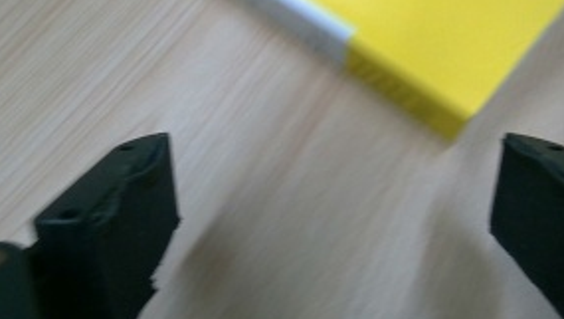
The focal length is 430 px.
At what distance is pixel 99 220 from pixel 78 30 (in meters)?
0.101

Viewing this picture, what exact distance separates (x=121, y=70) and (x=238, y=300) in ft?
0.259

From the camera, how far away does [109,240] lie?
0.066 m

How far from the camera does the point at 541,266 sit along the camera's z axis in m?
0.079

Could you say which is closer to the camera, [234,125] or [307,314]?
[307,314]

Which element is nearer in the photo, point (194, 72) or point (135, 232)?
point (135, 232)

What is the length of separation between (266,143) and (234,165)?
0.011m

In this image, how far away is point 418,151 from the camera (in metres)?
0.118

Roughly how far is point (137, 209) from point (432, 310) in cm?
7.1

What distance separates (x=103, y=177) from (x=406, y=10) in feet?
0.295

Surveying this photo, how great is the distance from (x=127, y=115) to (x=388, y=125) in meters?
0.076

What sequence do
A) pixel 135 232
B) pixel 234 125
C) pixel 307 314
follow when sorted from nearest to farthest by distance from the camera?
1. pixel 135 232
2. pixel 307 314
3. pixel 234 125

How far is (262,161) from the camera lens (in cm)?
12.1

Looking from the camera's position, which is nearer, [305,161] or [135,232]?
[135,232]

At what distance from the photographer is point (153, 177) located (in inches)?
3.26

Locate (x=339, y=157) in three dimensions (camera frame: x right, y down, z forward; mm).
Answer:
(16, -1, 119)

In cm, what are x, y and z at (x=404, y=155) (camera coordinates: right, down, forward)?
(3.4, -0.1, 11.8)

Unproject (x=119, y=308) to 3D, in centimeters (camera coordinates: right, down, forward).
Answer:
(-2.5, 2.3, 6.7)

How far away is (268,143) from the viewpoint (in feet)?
0.402

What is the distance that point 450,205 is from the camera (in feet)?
0.363

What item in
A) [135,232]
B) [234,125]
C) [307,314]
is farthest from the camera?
[234,125]

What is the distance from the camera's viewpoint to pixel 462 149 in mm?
118

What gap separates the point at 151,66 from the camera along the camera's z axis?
0.136 meters
